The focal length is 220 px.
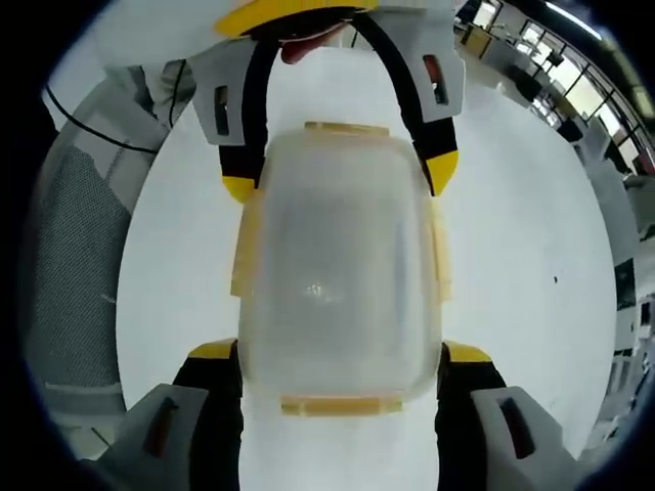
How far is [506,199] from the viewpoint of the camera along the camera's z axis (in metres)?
0.22

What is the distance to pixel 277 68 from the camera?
0.917 feet

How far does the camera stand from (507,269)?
0.19m

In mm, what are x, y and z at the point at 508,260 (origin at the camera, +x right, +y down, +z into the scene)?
(205, 13, 198)

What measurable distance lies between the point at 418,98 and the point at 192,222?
217mm

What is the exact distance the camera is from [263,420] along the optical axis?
0.452 feet

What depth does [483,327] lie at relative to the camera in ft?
0.57

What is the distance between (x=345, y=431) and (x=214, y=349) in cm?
14.2

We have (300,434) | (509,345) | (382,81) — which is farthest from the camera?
(382,81)

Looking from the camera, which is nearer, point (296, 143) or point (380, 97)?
point (296, 143)

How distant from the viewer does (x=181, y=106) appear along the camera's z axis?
412 mm

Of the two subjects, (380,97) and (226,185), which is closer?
(226,185)

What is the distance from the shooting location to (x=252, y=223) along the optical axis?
5.14 inches

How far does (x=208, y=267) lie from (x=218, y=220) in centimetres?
4.7

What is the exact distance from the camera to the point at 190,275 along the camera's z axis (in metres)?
0.17

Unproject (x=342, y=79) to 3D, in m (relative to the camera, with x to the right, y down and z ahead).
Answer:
(0.011, -0.274, 0.271)

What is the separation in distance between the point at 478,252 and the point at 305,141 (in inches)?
8.04
